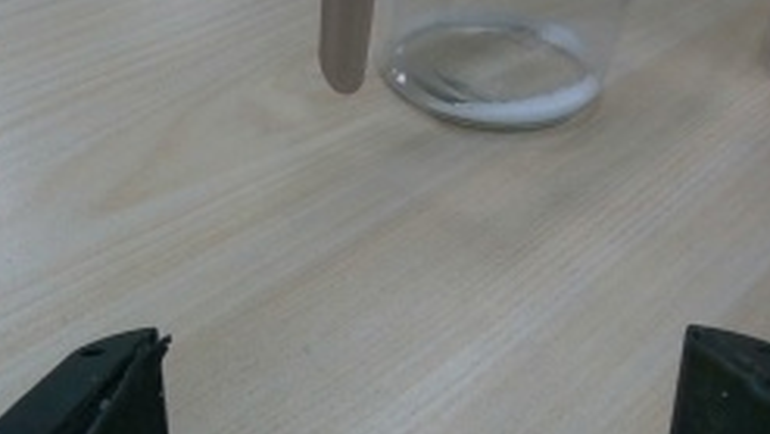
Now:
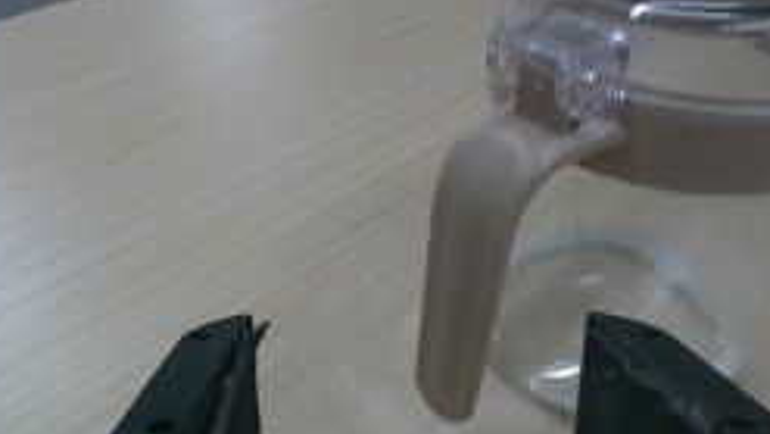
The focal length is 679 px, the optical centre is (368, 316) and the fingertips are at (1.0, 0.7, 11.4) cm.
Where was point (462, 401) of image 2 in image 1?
[354, 68]
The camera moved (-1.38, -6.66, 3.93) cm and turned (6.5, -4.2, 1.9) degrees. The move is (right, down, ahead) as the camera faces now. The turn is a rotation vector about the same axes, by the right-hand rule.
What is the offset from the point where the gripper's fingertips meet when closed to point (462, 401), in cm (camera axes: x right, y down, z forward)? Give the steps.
Match in image 1: (354, 68)
Lens distortion: small
With the camera's turn undone = (354, 68) rotated by (-6.5, 4.2, -1.9) degrees = (397, 152)
Parallax in y = 152 - 401 = -249 px
Pixels from centre = 152 - 316 = -164 px
Depth = (focal length · move down - pixels from centre · move ahead) / parallax = (679 · (-6.66) - (-164) · 3.93) / (-249) = (-4522.14 - (-644.52)) / (-249) = -3877.62 / (-249) = 15.6 cm
Right of the camera = (x - centre x) · depth / focal length = (462 - 368) · 15.6 / 679 = 2.2 cm
Down from the camera = (y - centre y) · depth / focal length = (401 - 316) · 15.6 / 679 = 2.0 cm
From the fingertips = (right, down, depth) - fingertips = (2.2, 2.0, 15.6) - (1.0, 0.7, 11.4) = (1.2, 1.3, 4.2) cm
If I closed now, would that point be between the fingertips? no
